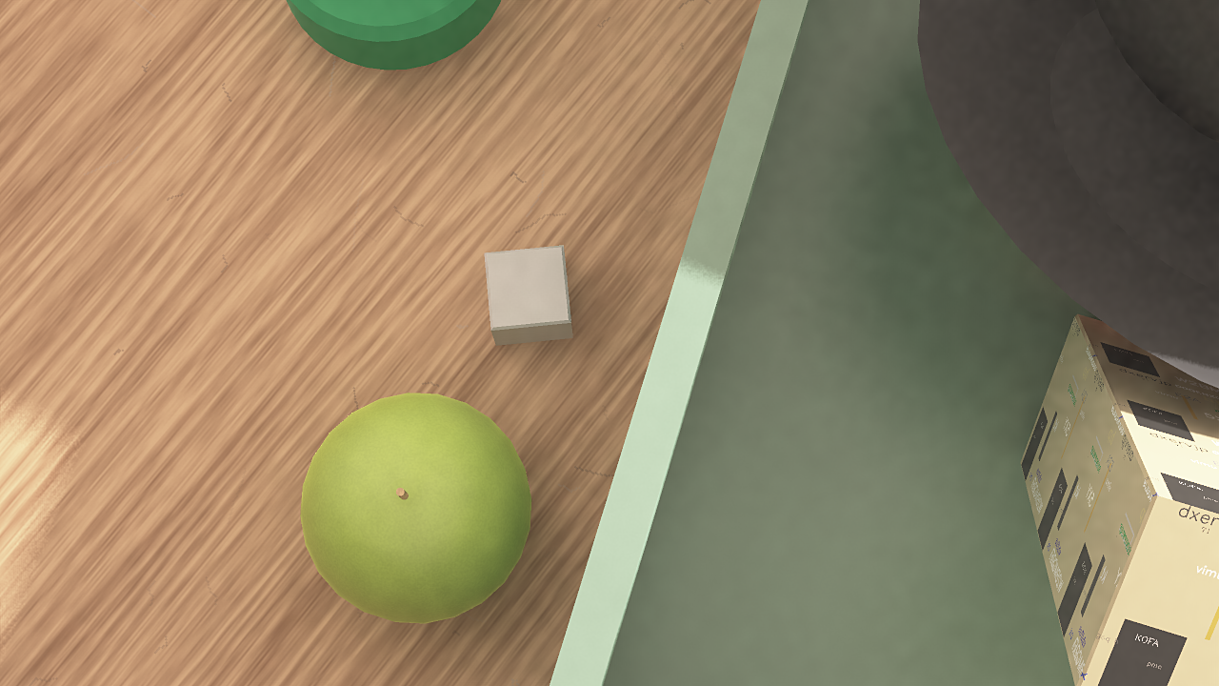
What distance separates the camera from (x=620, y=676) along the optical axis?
56.1cm

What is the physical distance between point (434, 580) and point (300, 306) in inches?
5.01

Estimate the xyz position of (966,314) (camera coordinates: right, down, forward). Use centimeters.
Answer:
(12.4, -1.0, 58.6)

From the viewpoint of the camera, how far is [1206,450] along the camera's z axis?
0.450m

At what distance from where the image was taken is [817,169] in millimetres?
596

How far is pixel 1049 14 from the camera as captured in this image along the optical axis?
1.769 ft

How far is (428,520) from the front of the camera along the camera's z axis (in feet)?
1.667

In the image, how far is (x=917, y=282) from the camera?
58.8cm

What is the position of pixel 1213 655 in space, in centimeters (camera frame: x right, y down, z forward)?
(14.8, 7.6, 41.3)

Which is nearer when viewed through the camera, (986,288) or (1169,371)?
(1169,371)

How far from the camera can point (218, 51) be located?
1.997 feet

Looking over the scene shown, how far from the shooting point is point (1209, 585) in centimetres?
40.8

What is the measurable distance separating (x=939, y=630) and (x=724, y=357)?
0.382ft

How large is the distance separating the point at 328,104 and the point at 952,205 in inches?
8.85

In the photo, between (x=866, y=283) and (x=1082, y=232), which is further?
(x=866, y=283)

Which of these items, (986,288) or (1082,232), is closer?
(1082,232)

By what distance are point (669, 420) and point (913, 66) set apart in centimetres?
20.9
